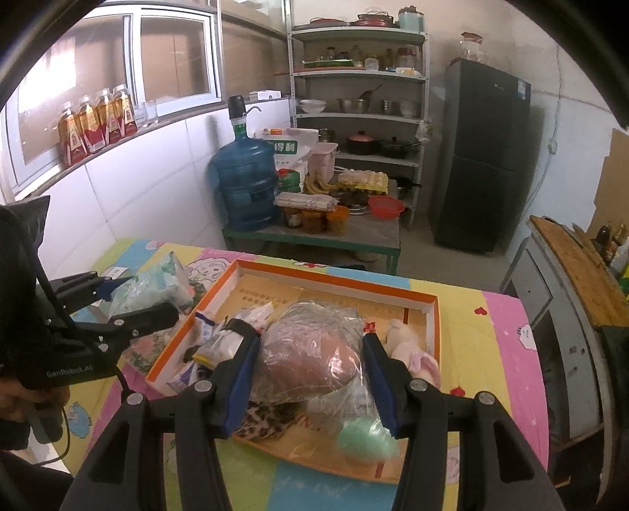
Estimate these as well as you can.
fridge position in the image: (482, 157)
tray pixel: (338, 279)
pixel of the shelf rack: (358, 90)
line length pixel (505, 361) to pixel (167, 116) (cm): 115.6
